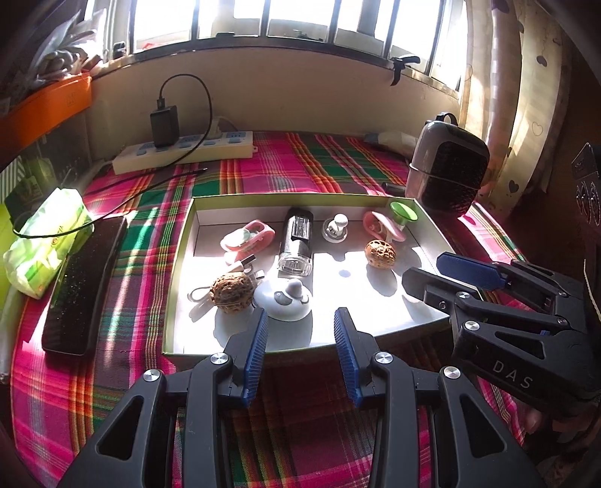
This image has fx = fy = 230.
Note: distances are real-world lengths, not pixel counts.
Estimate the distance that separates pixel [369, 151] and pixel [342, 283].
363 millimeters.
If you stretched a string from pixel [276, 286] straight to pixel [391, 310], how long would it be?
98 millimeters.
Would you say pixel [391, 310] sits under 300 millimeters away from the camera?
Yes.
Which is at less depth: pixel [369, 151] or pixel [342, 283]?
Pixel [342, 283].
Say the depth of pixel [450, 128].
207 millimeters.
What's the distance from my viewpoint to pixel [343, 138]?
472 millimeters.
What's the depth to pixel [293, 351]?
115 millimeters.
